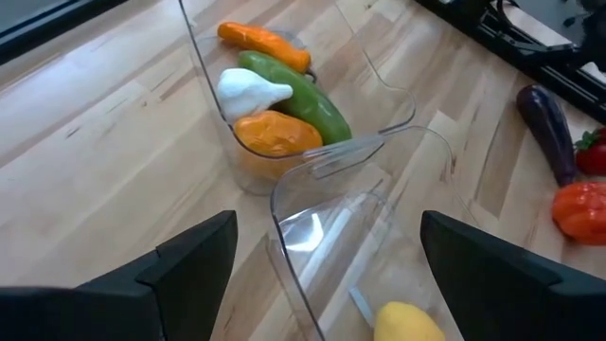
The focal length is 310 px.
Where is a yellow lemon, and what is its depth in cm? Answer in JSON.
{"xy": [404, 323], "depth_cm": 25.5}
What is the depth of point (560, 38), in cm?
59.2
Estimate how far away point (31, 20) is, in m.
0.327
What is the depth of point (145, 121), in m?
0.323
